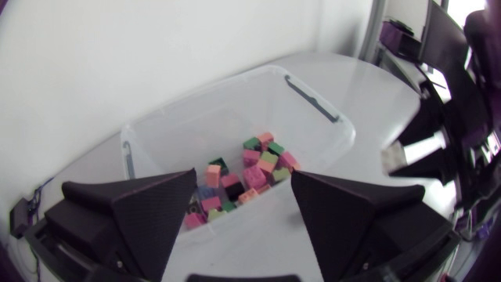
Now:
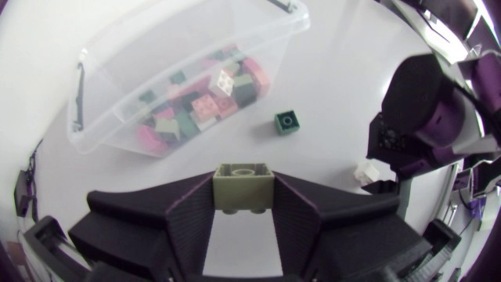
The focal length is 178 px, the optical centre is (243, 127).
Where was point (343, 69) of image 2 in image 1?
[360, 153]
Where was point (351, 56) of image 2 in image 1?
[366, 139]
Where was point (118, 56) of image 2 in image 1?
[166, 141]
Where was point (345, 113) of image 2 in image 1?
hidden
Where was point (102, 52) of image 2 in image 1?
[150, 134]
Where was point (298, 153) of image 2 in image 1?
hidden
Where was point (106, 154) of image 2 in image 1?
hidden
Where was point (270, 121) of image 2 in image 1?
hidden
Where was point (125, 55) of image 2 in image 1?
[173, 140]
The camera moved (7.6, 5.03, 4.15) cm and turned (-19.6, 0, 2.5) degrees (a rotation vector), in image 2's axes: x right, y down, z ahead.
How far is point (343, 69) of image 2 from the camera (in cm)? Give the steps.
Same point in image 1: (360, 153)
Lens distortion: too large to triangulate
Depth ~ 32.9 cm
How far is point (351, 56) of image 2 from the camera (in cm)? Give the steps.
Same point in image 1: (366, 139)
Lens distortion: too large to triangulate
Depth ~ 34.3 cm
